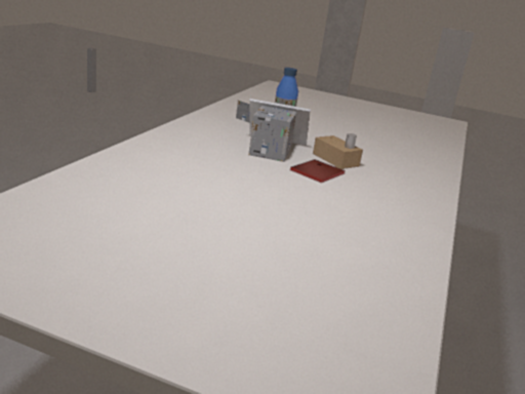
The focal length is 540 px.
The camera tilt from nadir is 66°.
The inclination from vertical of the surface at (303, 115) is 29°.
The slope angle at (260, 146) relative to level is 90°.
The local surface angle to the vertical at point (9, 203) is 90°.
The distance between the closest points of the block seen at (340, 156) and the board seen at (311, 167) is 1.6 cm.
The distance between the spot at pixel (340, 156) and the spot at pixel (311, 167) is 7.7 cm.
